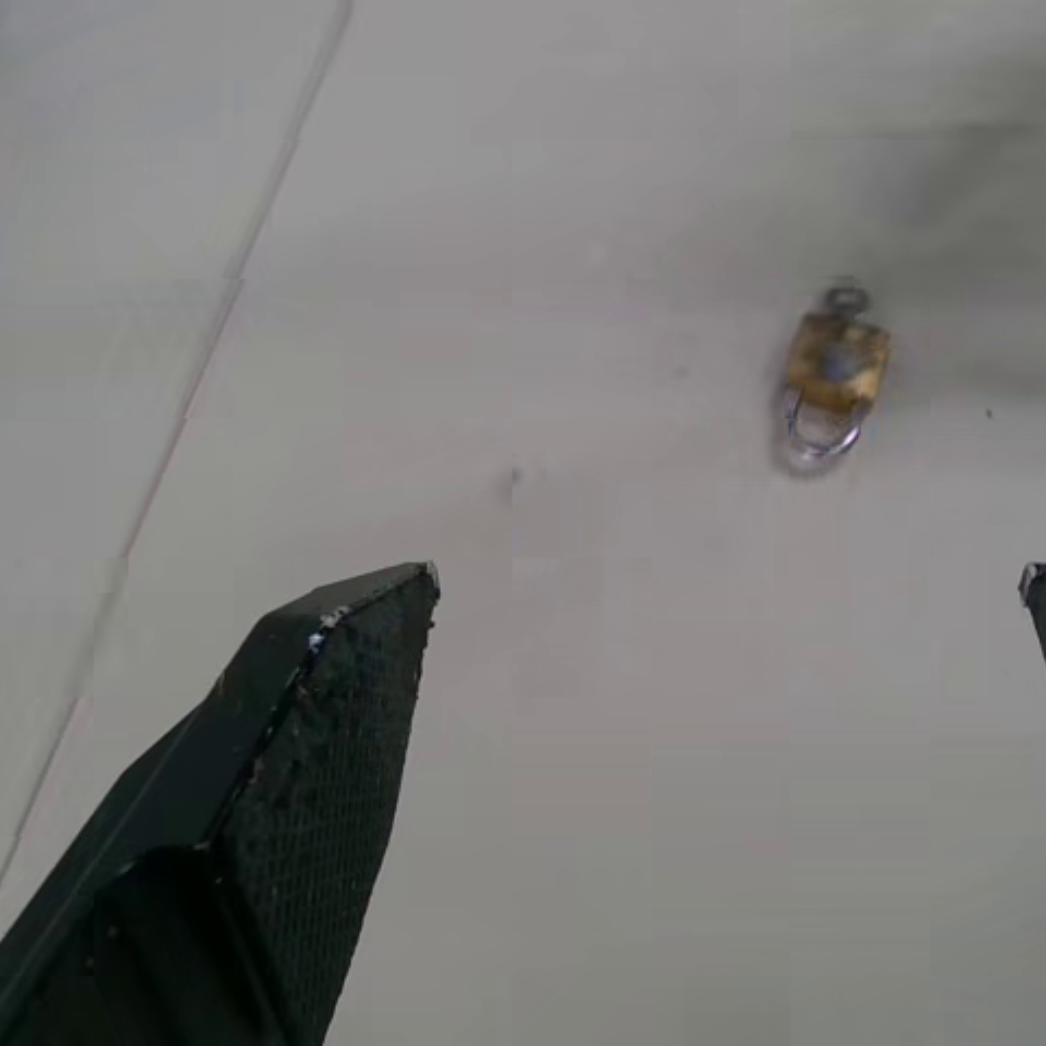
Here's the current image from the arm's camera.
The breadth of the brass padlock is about 2.3 centimeters.
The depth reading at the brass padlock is 21.1 centimeters.
